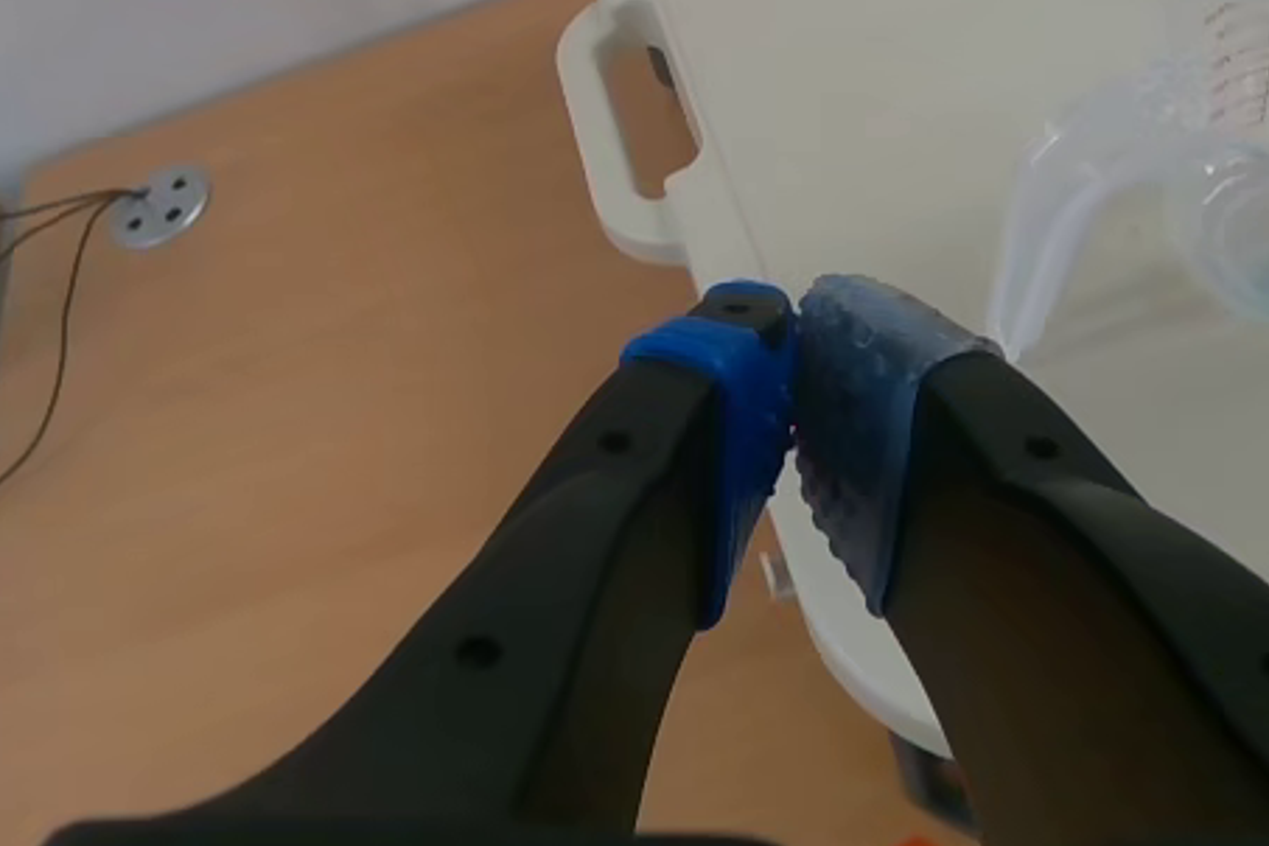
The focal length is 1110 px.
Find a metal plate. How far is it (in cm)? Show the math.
Pixel: (155, 217)
Edges: (119, 243), (204, 174)
Size in pixels = √((204 - 119)² + (243 - 174)²) = 109 px
Physical size ≈ 7.4 cm
Depth = focal length × physical size / size in pixels = 1110 × 7.4 / 109 = 75.4 cm
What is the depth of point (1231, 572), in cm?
7.3
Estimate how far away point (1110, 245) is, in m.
0.34
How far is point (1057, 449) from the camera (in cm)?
9.0
